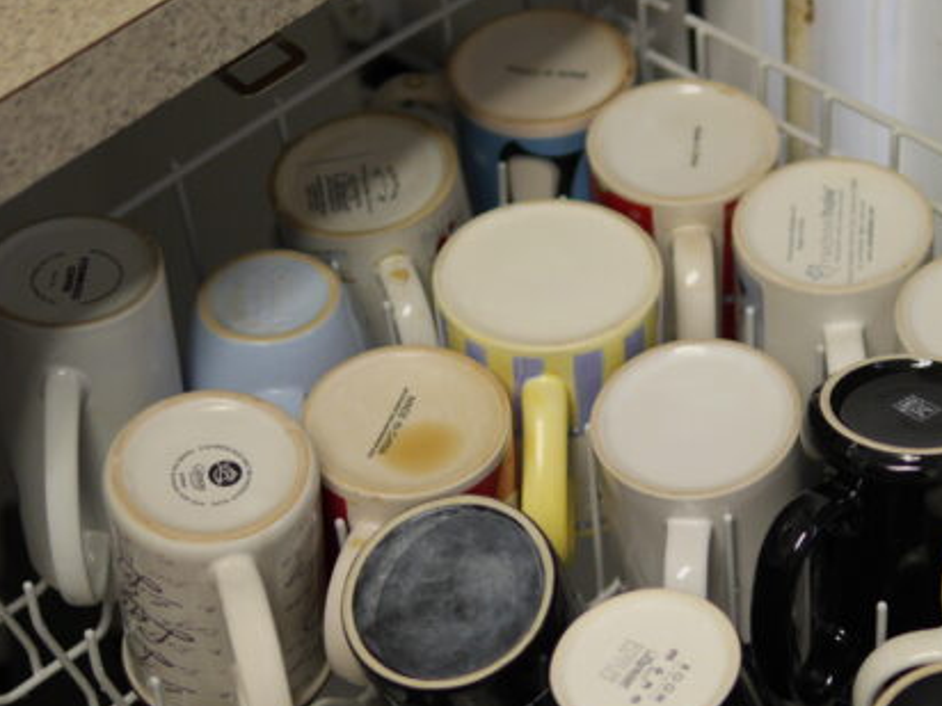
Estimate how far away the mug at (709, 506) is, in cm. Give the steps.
Opposite edges: (742, 343), (744, 636)
Physical size ≈ 11.5 cm
Size in pixels = √((744 - 742)² + (636 - 343)²) = 293 px
Focal length ≈ 2530 px
Distance from the camera = focal length × physical size / size in pixels = 2530 × 11.5 / 293 = 99.3 cm
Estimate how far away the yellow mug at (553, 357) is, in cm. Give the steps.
Opposite edges: (564, 198), (564, 557)
Physical size ≈ 14.9 cm
Size in pixels = 557 - 198 = 359 px
Distance from the camera = focal length × physical size / size in pixels = 2530 × 14.9 / 359 = 105.0 cm
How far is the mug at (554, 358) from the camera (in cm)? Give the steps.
Opposite edges: (566, 200), (566, 559)
Physical size ≈ 14.9 cm
Size in pixels = 559 - 200 = 359 px
Distance from the camera = focal length × physical size / size in pixels = 2530 × 14.9 / 359 = 105.0 cm
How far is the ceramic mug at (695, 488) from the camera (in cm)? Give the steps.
Opposite edges: (742, 343), (742, 636)
Physical size ≈ 11.5 cm
Size in pixels = 636 - 343 = 293 px
Distance from the camera = focal length × physical size / size in pixels = 2530 × 11.5 / 293 = 99.3 cm
